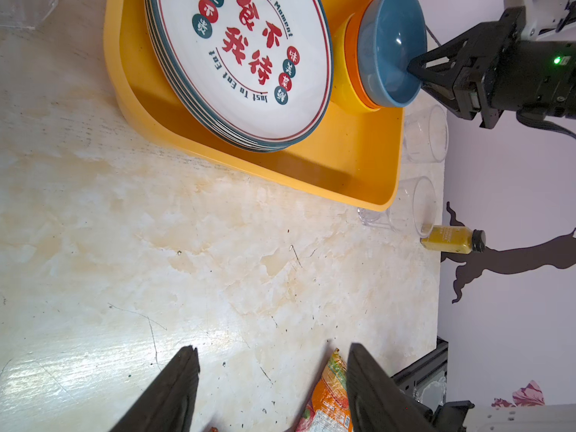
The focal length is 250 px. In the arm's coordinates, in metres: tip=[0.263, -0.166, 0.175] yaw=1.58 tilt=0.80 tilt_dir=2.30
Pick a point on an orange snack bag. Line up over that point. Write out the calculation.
Orange snack bag: pixel (325, 428)
Spot straight below the gripper: (150, 281)
Gap right in the image ≈ 0.209 m
Gap up in the image ≈ -0.204 m
Image right, in the arm's axes = (cos(yaw), sin(yaw)) = (cos(1.58), sin(1.58)) = (-0.009, 1.000)
Image up, in the arm's axes = (-sin(yaw), cos(yaw)) = (-1.000, -0.009)
Move = gap right × image right + gap up × image up = 0.209 × (-0.009, 1.000) + (-0.204) × (-1.000, -0.009) = (0.202, 0.211) m
Target = tip + move = (0.263, -0.166) + (0.202, 0.211) = (0.465, 0.045) m
Length of the move = √(0.202² + 0.211²) = 0.292 m
Already lined up (within 0.02 m)? 0.292 ≥ 0.02, so no
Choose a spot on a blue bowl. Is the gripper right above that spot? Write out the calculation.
Blue bowl: pixel (393, 40)
Spot straight below the gripper: (150, 281)
Gap right in the image ≈ 0.263 m
Gap up in the image ≈ 0.265 m
Image right, in the arm's axes = (cos(yaw), sin(yaw)) = (cos(1.58), sin(1.58)) = (-0.009, 1.000)
Image up, in the arm's axes = (-sin(yaw), cos(yaw)) = (-1.000, -0.009)
Move = gap right × image right + gap up × image up = 0.263 × (-0.009, 1.000) + 0.265 × (-1.000, -0.009) = (-0.267, 0.261) m
Target = tip + move = (0.263, -0.166) + (-0.267, 0.261) = (-0.004, 0.095) m
Length of the move = √((-0.267)² + 0.261²) = 0.373 m
Lined up (within 0.02 m)? 0.373 ≥ 0.02, so no
